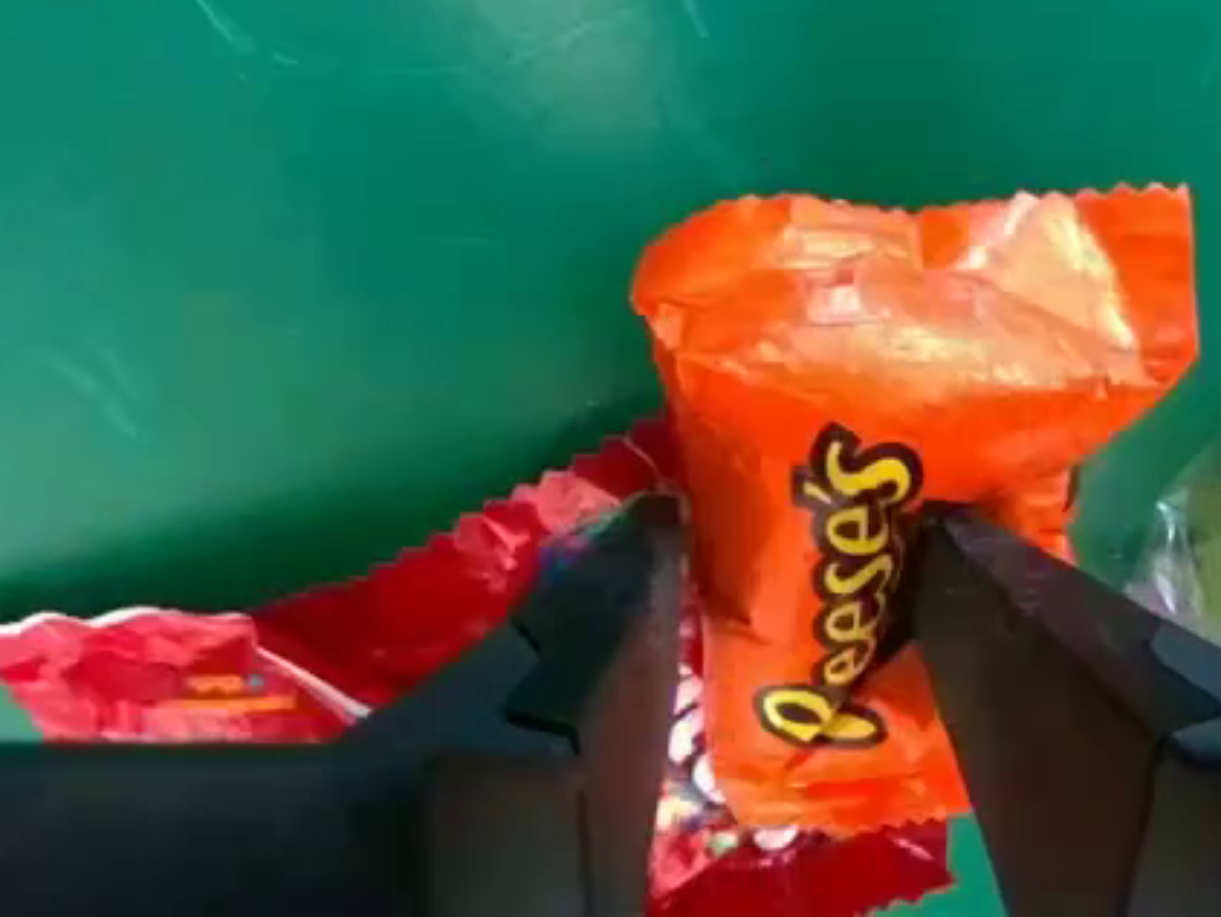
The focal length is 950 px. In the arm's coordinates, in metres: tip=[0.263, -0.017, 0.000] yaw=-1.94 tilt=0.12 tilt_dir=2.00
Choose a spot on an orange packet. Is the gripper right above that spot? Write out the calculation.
Orange packet: pixel (808, 571)
Where the gripper would land: (824, 555)
Gap right in the image: about -0.001 m
Gap up in the image: about 0.009 m
Image right, in the arm's axes = (cos(yaw), sin(yaw)) = (cos(-1.94), sin(-1.94)) = (-0.361, -0.933)
Image up, in the arm's axes = (-sin(yaw), cos(yaw)) = (0.933, -0.361)
Move = gap right * image right + gap up * image up = -0.001 * (-0.361, -0.933) + 0.009 * (0.933, -0.361) = (0.009, -0.002) m
New position = tip + move = (0.263, -0.017) + (0.009, -0.002) = (0.272, -0.019) m
Length of the move = sqrt(0.009^2 + (-0.002)^2) = 0.009 m
Lined up (within 0.02 m)? 0.009 < 0.02, so yes
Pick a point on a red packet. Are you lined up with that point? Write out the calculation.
Red packet: pixel (392, 658)
Where the gripper would land: (824, 555)
Gap right in the image: about -0.052 m
Gap up in the image: about -0.014 m
Image right, in the arm's axes = (cos(yaw), sin(yaw)) = (cos(-1.94), sin(-1.94)) = (-0.361, -0.933)
Image up, in the arm's axes = (-sin(yaw), cos(yaw)) = (0.933, -0.361)
Move = gap right * image right + gap up * image up = -0.052 * (-0.361, -0.933) + (-0.014) * (0.933, -0.361) = (0.006, 0.054) m
New position = tip + move = (0.263, -0.017) + (0.006, 0.054) = (0.269, 0.037) m
Length of the move = sqrt(0.006^2 + 0.054^2) = 0.054 m
Lined up (within 0.02 m)? 0.054 >= 0.02, so no
